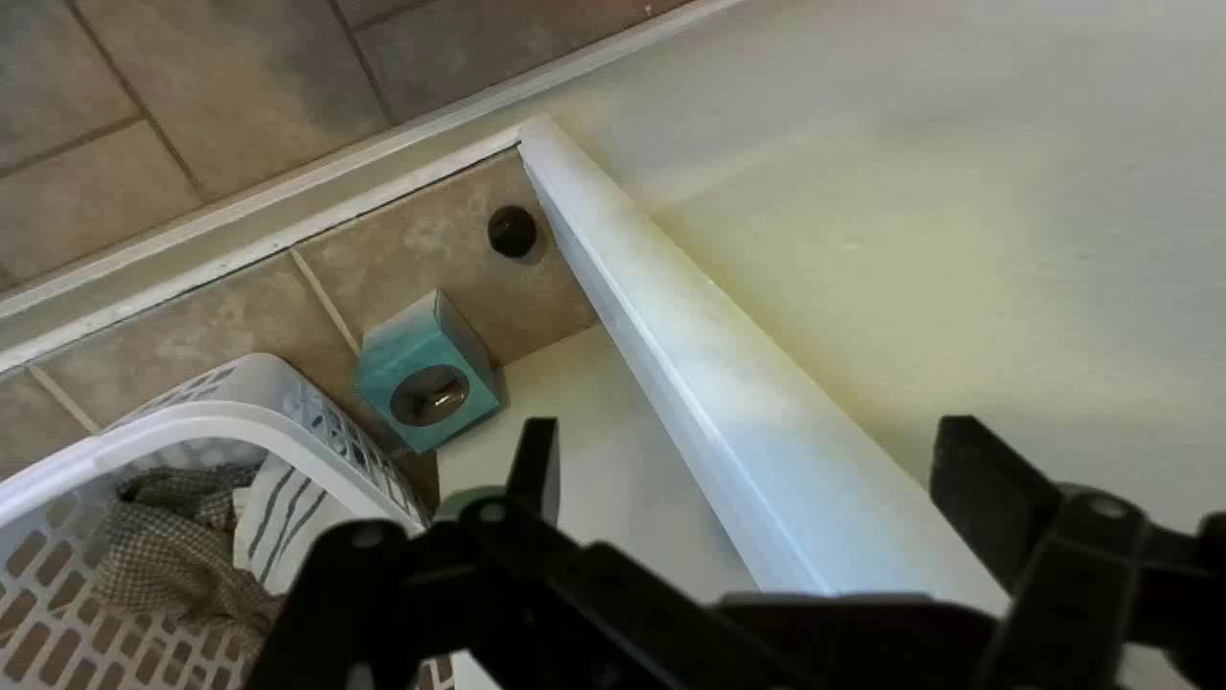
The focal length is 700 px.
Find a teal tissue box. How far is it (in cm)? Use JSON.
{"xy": [407, 353], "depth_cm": 74.7}
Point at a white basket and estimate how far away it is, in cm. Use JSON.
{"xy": [218, 420], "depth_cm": 63.7}
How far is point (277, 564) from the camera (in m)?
0.886
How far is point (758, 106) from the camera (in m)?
0.622
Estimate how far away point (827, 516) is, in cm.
22.5
